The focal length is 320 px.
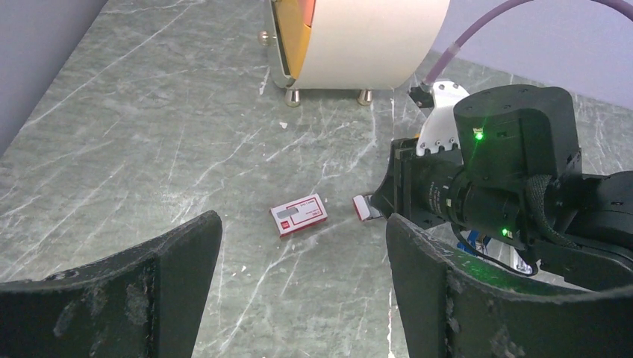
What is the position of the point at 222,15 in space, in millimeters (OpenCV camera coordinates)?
(-165, -293, 565)

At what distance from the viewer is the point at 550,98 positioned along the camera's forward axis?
0.669 feet

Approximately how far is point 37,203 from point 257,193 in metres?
0.254

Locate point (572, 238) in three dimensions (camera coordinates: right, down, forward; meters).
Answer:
(0.168, 0.037, 0.208)

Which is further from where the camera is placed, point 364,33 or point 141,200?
point 141,200

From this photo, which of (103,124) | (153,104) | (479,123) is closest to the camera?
(479,123)

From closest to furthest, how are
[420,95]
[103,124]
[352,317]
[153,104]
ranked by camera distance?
[420,95] → [352,317] → [103,124] → [153,104]

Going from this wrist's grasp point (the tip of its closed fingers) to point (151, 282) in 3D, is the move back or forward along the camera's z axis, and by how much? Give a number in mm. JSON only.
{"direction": "back", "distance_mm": 64}

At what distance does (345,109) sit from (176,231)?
458 millimetres

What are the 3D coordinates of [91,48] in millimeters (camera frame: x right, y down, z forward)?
(-336, -199, 477)

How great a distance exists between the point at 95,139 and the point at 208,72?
0.620ft

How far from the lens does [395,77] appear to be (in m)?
0.452

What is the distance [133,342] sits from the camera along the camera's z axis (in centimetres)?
7.8

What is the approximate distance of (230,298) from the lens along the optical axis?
0.375 meters

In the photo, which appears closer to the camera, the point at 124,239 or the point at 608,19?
the point at 124,239

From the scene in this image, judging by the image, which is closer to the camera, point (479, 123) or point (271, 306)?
point (479, 123)

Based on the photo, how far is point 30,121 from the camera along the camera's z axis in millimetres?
410

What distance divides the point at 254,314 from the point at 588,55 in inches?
30.46

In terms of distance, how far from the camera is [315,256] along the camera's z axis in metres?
0.420

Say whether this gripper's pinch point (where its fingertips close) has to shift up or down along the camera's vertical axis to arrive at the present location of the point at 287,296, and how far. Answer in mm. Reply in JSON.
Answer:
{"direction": "down", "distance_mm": 123}

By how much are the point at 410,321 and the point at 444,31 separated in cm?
65.2

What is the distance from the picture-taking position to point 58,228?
365 millimetres

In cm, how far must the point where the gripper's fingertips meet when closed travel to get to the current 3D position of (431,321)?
7.4

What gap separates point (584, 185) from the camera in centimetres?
23.6

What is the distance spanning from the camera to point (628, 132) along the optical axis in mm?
691

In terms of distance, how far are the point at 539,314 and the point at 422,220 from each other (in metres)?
0.305

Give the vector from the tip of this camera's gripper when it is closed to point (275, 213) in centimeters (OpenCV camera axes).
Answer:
(-4.5, 2.5, 26.7)
